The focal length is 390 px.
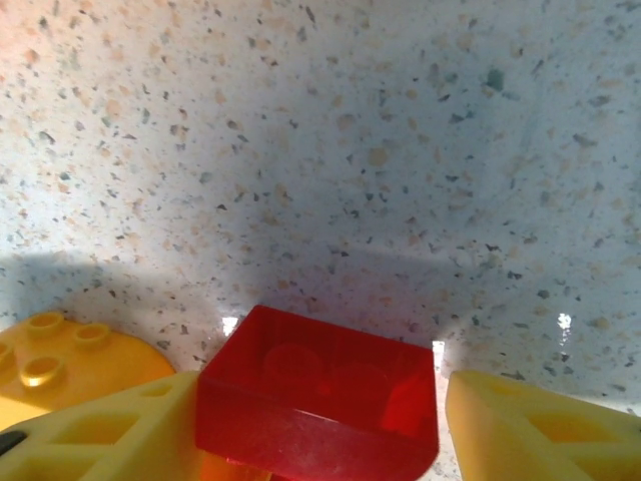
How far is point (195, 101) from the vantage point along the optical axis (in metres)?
0.091

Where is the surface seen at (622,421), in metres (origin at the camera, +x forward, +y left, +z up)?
(0.065, -0.050, -0.030)

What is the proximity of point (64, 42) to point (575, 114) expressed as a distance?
0.377 feet

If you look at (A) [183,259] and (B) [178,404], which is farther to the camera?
(A) [183,259]

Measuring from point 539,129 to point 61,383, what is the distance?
0.125 m

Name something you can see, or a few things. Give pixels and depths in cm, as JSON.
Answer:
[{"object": "red lego", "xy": [321, 391], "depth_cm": 8.2}]

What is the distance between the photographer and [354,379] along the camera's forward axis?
85 mm

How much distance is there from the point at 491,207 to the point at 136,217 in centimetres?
8.9

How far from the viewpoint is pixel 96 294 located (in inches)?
4.61

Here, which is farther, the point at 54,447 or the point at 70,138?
the point at 70,138

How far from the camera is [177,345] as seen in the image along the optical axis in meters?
0.116

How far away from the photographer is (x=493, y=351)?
95 millimetres

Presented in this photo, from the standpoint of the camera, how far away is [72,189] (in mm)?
107

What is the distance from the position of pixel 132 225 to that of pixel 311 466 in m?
0.075

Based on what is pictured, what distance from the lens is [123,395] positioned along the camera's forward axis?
77 mm

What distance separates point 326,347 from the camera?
0.094 m

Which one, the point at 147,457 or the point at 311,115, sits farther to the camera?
the point at 311,115

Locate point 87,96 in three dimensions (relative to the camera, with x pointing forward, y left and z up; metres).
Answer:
(0.097, 0.058, 0.037)
